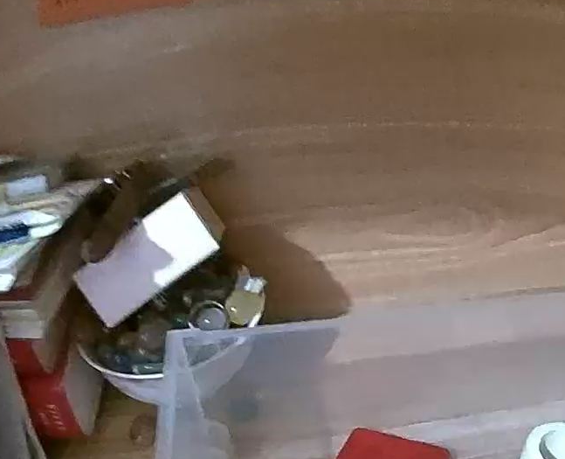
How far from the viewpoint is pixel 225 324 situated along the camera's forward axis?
0.901ft

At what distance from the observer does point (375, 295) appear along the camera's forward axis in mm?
365

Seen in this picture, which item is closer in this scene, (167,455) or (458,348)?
(167,455)

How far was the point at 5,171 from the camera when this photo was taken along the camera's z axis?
0.925ft

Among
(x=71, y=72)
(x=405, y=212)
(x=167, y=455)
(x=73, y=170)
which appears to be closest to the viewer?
(x=167, y=455)

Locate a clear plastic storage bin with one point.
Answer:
(272,343)

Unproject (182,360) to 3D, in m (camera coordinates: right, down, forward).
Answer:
(-0.044, 0.055, 0.225)

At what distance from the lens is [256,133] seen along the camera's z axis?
31.3 cm

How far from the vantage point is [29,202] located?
0.238 metres

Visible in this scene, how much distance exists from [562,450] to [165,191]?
0.756 ft

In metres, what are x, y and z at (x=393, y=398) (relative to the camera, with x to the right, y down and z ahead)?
(0.056, 0.085, 0.260)

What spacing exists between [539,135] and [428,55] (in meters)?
0.093

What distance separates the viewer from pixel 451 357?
0.819 feet

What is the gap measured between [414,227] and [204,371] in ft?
0.573

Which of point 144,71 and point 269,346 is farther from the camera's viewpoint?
point 144,71

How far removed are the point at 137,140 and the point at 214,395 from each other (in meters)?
0.155

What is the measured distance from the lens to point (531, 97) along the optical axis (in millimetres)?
308

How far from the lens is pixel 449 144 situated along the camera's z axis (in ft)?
1.057
